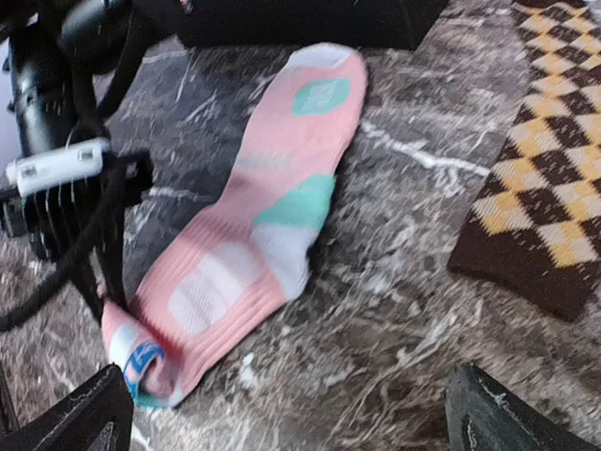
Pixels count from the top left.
Which horizontal direction in the camera image points from the brown checked sock at pixel <551, 179> toward the pink sock at pixel <276, 190>: left or right?
A: right
B: left
B
If the arm must stay on the far side of the brown checked sock at pixel <551, 179> from the pink sock at pixel <276, 190>, which side of the brown checked sock at pixel <551, 179> should it be on, right or left?
A: right
B: left
A
